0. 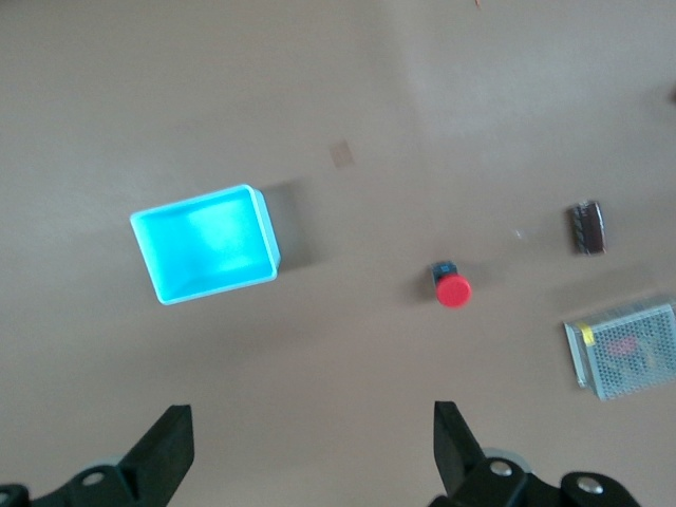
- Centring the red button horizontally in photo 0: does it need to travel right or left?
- Left
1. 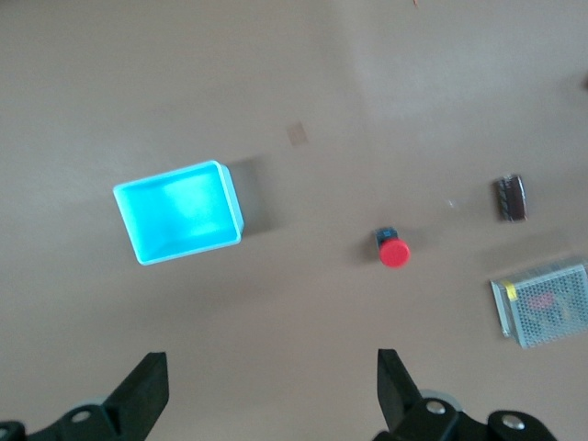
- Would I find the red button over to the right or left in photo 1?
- Right
